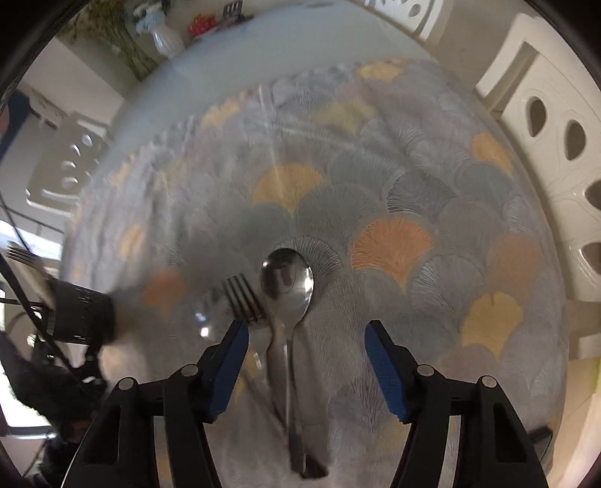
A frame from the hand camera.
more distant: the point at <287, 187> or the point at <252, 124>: the point at <252, 124>
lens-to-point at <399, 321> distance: 13.4 cm
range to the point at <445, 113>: 15.4 cm
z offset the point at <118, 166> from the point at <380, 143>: 11.6 cm
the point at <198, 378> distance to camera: 6.7 cm
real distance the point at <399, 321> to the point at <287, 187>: 12.9 cm
